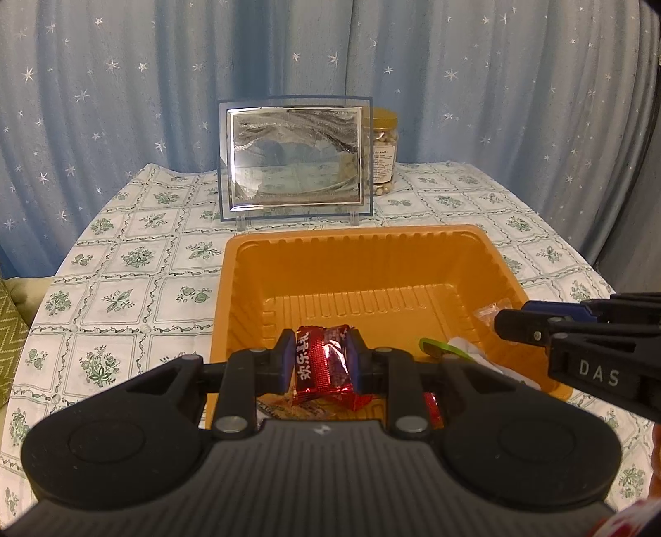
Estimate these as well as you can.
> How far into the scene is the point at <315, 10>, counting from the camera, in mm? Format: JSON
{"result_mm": 413}
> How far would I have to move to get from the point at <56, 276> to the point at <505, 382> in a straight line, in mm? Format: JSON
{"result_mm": 494}
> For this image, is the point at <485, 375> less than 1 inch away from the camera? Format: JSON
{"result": false}
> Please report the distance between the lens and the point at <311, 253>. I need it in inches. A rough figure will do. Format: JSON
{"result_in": 12}
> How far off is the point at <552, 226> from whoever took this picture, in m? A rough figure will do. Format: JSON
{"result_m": 1.02}
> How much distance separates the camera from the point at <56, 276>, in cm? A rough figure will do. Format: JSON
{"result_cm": 32}
